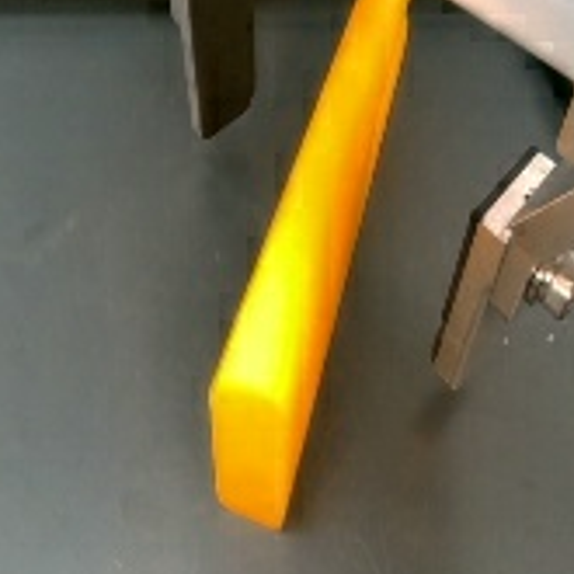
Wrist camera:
> How far from the camera would you say the point at <133, 200> is? No need to be exact. Tell me briefly.
0.17 m, roughly.
> How far from the camera would you say the point at <64, 460> is? No need to be exact. Tell me briefly.
0.12 m, roughly.
> How far from the camera would you say the point at <196, 558> is? No need to be exact. Tell me briefly.
0.11 m, roughly.
> How far from the camera would you say the point at <572, 172> is? No need to be exact. Tell me briefly.
0.10 m, roughly.
